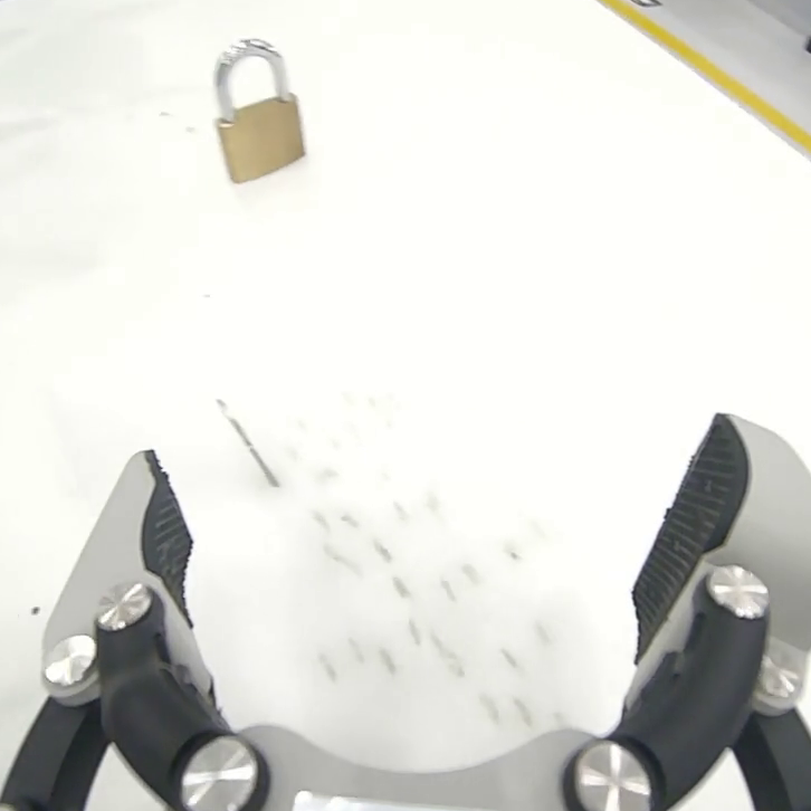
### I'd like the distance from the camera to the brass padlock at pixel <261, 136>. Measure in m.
around 0.274 m

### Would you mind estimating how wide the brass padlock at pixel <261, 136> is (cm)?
around 4.1 cm

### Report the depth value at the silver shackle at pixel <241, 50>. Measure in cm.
around 24.7 cm

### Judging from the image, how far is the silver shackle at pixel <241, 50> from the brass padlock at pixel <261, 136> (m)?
around 0.039 m

